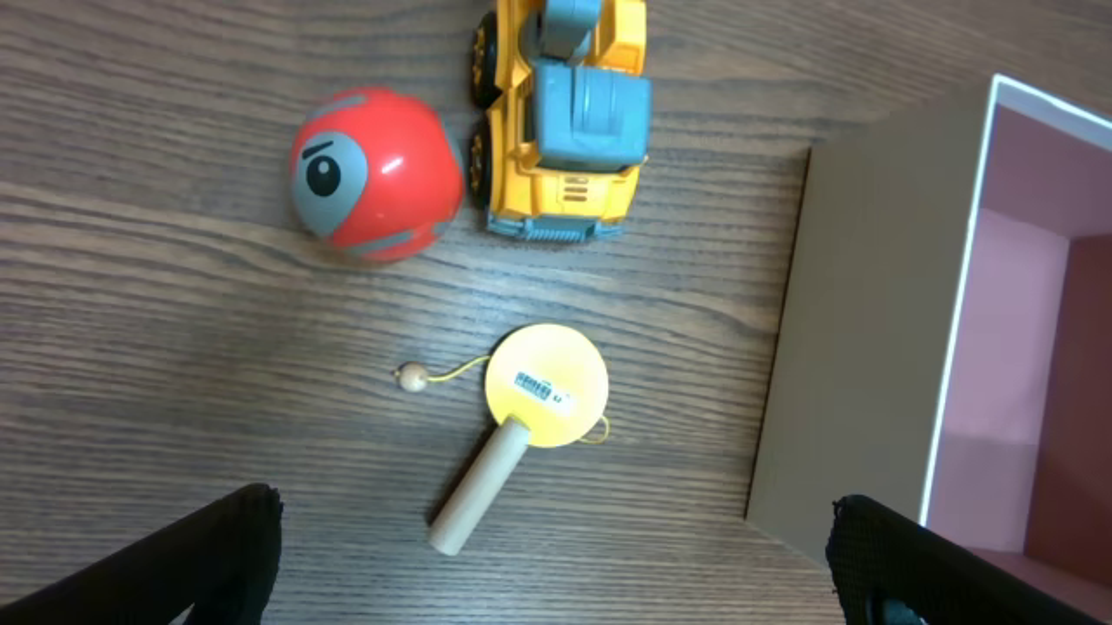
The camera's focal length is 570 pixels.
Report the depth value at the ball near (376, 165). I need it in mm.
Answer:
From where the picture was taken, the ball near (376, 165) is about 172 mm away.
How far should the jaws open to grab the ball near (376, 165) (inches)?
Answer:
The true width of the ball near (376, 165) is 2 in.
